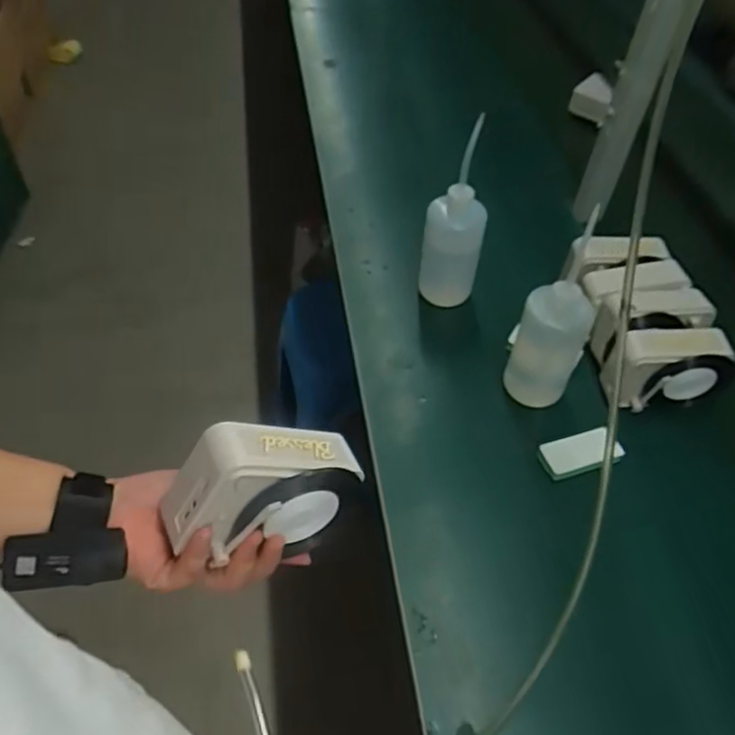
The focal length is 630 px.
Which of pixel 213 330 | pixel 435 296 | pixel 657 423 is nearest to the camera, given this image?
pixel 657 423

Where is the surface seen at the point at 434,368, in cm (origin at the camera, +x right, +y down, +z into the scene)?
(8.7, 0.2, 82.0)

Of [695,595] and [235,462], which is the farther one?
[695,595]

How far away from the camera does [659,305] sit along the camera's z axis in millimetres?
744

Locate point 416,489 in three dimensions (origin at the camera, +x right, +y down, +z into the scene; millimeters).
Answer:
(55, 136, 704)

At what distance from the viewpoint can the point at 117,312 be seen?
1773 mm

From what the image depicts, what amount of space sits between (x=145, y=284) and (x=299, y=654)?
1.347 meters

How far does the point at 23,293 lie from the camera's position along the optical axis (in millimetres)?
1834

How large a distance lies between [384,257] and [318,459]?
1.738 ft

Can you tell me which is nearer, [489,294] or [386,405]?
[386,405]

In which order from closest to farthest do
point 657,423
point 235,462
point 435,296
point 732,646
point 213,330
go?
point 235,462, point 732,646, point 657,423, point 435,296, point 213,330

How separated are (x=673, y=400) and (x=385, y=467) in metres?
0.352

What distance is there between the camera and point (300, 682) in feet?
2.200

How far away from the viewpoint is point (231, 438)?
1.406 feet

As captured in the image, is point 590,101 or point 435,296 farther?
point 590,101

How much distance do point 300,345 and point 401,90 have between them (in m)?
0.596

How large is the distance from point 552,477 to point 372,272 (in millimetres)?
389

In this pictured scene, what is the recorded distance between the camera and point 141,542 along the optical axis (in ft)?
1.488

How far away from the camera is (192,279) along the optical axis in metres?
1.718

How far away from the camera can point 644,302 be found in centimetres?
74.1

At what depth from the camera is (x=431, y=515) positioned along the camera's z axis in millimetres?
687

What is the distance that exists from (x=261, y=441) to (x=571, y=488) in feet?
1.331

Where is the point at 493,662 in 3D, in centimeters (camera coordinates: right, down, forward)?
(11.8, 27.6, 59.3)
